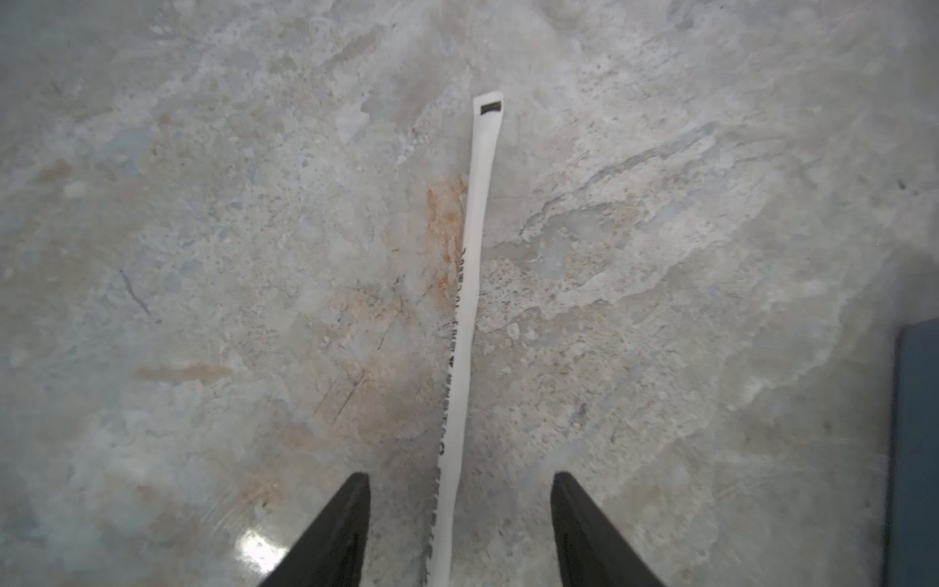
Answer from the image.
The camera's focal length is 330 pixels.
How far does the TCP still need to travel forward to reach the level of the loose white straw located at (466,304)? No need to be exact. 5 centimetres
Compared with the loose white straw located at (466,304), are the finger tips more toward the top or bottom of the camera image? bottom
